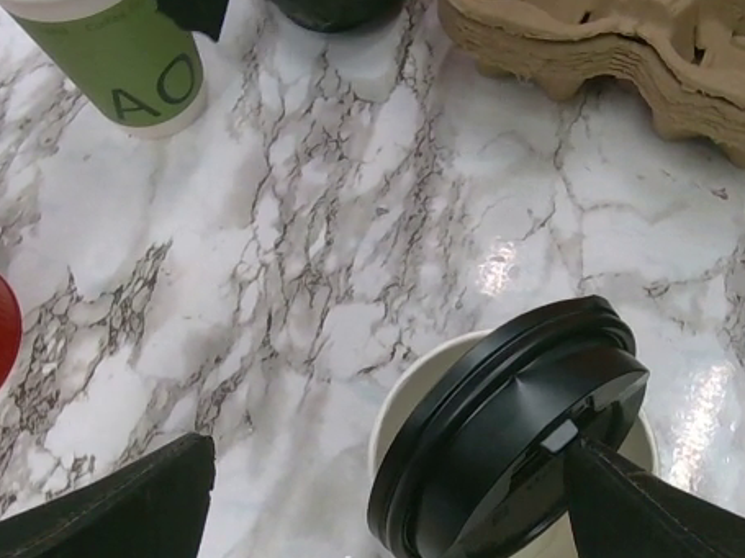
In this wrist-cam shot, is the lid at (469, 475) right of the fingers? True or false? true
